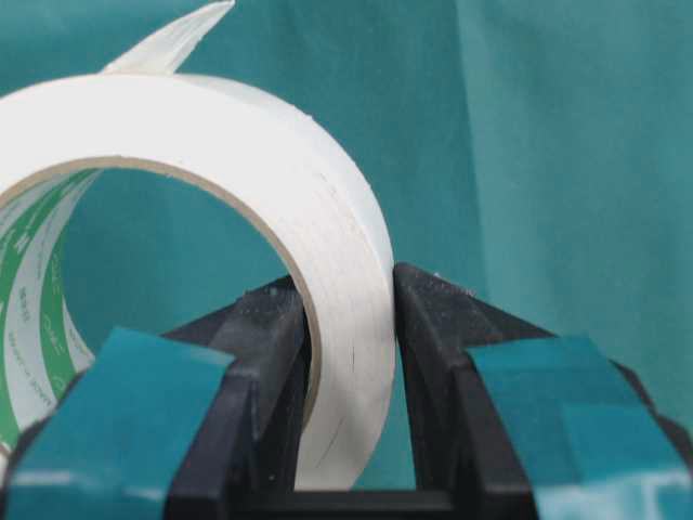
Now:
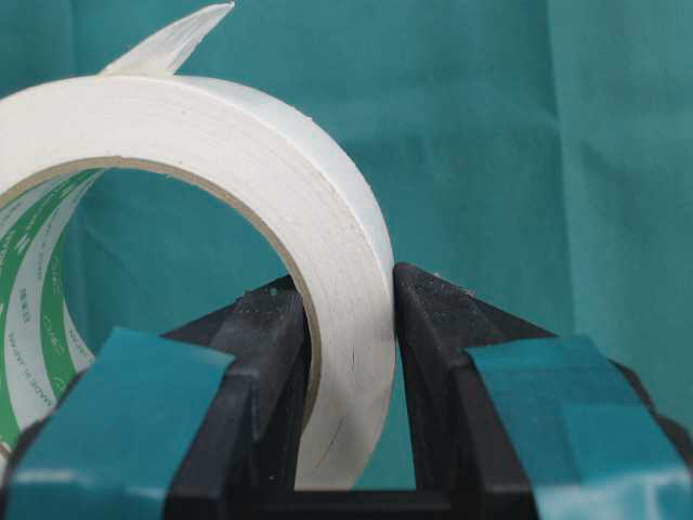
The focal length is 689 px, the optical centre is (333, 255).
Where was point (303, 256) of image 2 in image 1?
moved
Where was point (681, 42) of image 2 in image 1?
out of view
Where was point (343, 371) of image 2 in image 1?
moved
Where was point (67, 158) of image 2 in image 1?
moved
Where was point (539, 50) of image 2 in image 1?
out of view
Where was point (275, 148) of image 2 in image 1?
moved
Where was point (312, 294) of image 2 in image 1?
moved
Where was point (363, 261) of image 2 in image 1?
moved
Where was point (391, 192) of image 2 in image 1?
[286, 63]
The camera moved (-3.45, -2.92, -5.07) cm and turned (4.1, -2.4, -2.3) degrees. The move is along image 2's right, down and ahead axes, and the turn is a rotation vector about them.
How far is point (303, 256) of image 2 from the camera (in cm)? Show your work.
Match in image 1: it moved, so can't triangulate
Estimated depth ≈ 12.6 cm
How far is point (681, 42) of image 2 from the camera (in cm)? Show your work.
Match in image 1: out of view, so can't triangulate
Estimated depth ≈ 34.9 cm
